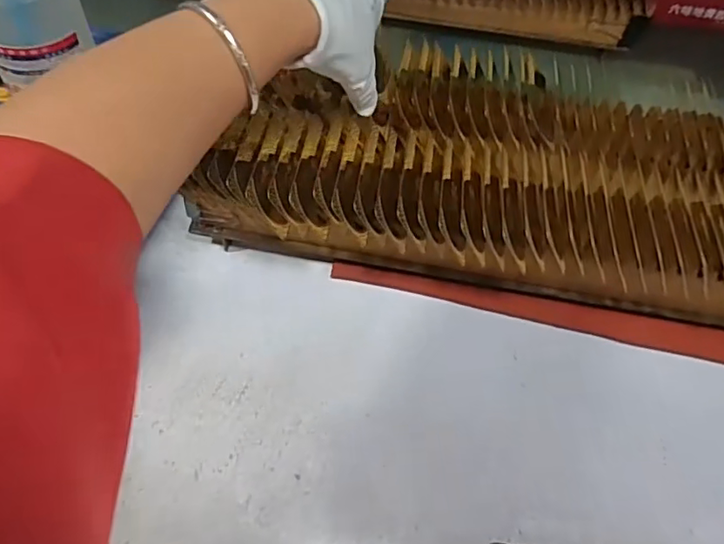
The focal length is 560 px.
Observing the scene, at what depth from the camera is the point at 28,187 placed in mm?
167

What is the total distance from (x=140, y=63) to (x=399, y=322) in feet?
0.883

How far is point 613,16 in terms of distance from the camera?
600mm

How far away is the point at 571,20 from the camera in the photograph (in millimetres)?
609

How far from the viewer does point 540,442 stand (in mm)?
398

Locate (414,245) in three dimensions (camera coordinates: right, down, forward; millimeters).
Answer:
(36, -20, 389)

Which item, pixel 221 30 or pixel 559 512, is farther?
pixel 559 512

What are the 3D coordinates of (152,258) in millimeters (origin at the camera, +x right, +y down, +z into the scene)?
(-169, -12, 449)

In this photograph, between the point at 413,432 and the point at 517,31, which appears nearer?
the point at 413,432

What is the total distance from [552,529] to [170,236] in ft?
1.133

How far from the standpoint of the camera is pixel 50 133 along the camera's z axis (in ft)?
0.647

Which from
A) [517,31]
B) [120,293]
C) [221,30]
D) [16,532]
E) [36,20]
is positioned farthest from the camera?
[517,31]

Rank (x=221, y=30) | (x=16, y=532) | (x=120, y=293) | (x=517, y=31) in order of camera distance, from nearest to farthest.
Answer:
(x=16, y=532) → (x=120, y=293) → (x=221, y=30) → (x=517, y=31)

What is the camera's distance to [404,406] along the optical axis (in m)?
0.397

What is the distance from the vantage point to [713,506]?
0.388 m

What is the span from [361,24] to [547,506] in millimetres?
323

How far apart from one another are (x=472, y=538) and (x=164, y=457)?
0.198 meters

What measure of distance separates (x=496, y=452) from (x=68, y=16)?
0.430 meters

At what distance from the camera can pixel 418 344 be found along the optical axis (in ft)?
1.372

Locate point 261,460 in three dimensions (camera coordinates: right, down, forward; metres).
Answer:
(-0.065, 0.120, 0.377)

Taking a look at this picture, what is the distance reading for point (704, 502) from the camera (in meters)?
0.390

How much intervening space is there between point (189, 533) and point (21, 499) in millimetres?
220

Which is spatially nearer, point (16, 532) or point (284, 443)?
point (16, 532)
